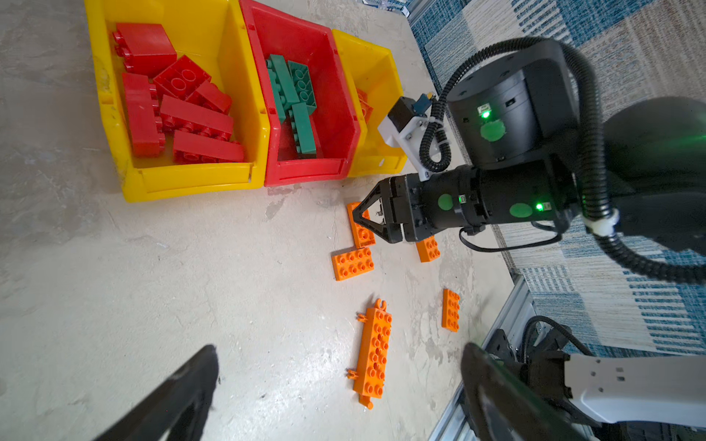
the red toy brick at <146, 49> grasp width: 46 mm
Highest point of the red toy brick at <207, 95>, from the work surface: 36 mm
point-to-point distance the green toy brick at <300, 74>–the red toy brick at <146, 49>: 179 mm
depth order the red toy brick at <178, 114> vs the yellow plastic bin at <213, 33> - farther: The yellow plastic bin
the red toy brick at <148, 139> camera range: 220 mm
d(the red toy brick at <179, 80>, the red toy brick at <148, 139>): 77 mm
